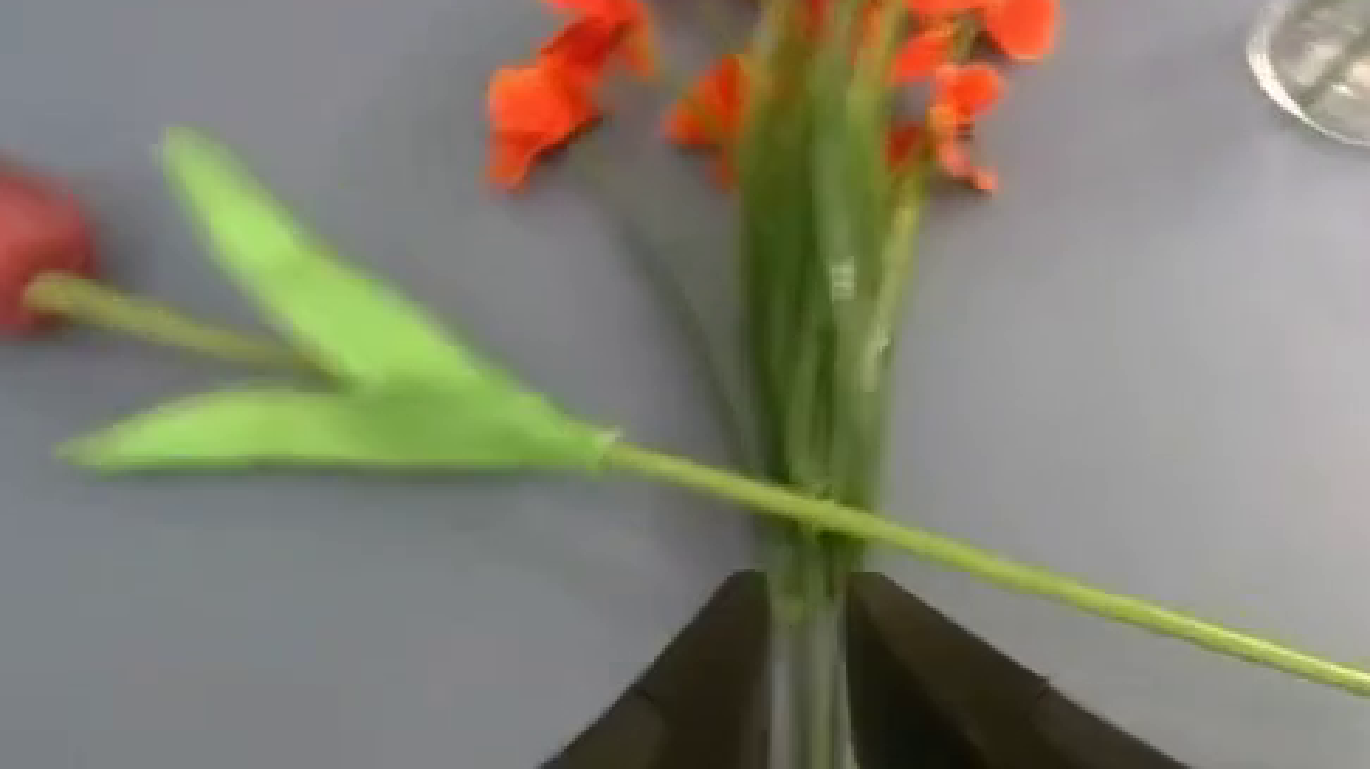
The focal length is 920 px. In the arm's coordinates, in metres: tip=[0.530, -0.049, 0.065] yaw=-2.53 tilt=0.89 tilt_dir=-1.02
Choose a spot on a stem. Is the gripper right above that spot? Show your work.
Stem: pixel (71, 297)
Where the gripper would land: (768, 742)
Error right in the image ~ -0.139 m
Error up in the image ~ 0.078 m
Image right, in the arm's axes = (cos(yaw), sin(yaw)) = (cos(-2.53), sin(-2.53)) = (-0.819, -0.574)
Image up, in the arm's axes = (-sin(yaw), cos(yaw)) = (0.574, -0.819)
Move = error right * image right + error up * image up = -0.139 * (-0.819, -0.574) + 0.078 * (0.574, -0.819) = (0.159, 0.016) m
Target = tip + move = (0.530, -0.049) + (0.159, 0.016) = (0.689, -0.033) m
Length of the move = sqrt(0.159**2 + 0.016**2) = 0.160 m
Lined up (within 0.02 m)? 0.160 >= 0.02, so no
